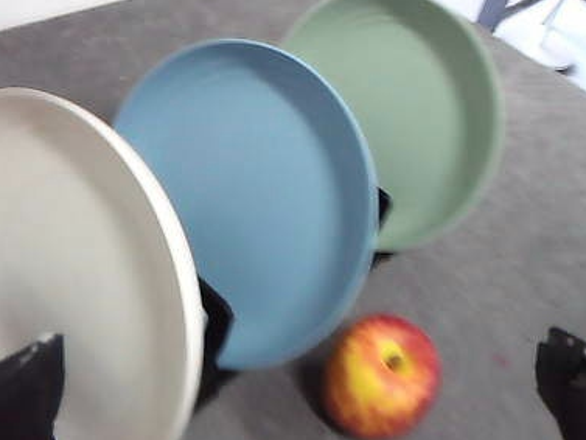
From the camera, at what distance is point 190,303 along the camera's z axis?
0.306 m

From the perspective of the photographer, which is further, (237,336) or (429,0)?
(429,0)

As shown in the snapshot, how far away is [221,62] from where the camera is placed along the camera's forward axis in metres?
0.452

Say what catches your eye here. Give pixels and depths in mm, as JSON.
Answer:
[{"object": "apple", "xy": [383, 377], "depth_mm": 429}, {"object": "yellow plate", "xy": [31, 260], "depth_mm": 386}]

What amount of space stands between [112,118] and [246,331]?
0.277 m

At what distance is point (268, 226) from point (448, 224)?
15.2 cm

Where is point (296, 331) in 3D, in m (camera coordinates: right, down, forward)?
(0.002, 0.069, 0.433)

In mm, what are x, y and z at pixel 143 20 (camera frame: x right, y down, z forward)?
(-160, -214, 760)

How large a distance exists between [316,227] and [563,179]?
415 millimetres

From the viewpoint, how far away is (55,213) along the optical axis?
0.369 meters

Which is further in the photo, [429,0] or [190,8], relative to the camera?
[190,8]

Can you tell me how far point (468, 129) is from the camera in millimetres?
523

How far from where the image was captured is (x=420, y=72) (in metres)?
0.540

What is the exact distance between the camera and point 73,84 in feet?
2.149

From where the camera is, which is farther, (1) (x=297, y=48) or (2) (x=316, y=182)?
(1) (x=297, y=48)

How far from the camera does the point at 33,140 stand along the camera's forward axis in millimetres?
357

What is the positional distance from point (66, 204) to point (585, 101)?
719 mm

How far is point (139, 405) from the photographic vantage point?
0.347 metres
